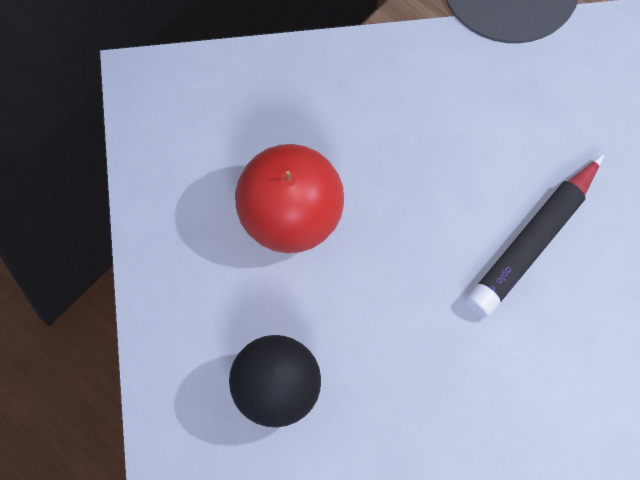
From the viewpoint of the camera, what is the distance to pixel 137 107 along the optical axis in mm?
956

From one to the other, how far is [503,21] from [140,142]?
10.45 inches

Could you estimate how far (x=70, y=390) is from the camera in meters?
1.77

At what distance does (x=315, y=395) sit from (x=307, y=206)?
0.12 meters

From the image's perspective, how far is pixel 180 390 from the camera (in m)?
0.89

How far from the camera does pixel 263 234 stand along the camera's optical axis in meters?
0.88

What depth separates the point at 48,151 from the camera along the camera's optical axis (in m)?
1.46

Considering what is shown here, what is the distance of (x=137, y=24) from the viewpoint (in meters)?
1.42

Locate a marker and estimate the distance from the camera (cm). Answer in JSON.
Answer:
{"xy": [531, 242], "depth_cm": 90.1}

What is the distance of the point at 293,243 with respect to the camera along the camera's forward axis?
2.881ft

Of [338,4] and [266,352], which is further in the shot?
[338,4]

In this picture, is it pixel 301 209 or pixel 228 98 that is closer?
pixel 301 209

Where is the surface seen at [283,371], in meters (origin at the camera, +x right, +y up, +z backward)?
(-0.022, -0.078, -0.833)

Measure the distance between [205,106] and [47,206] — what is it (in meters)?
0.63

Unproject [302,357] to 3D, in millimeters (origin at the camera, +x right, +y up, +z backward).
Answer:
(-11, -71, -843)

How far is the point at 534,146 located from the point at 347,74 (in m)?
0.14

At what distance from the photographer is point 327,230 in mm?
883

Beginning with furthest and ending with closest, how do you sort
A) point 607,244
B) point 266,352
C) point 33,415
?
1. point 33,415
2. point 607,244
3. point 266,352
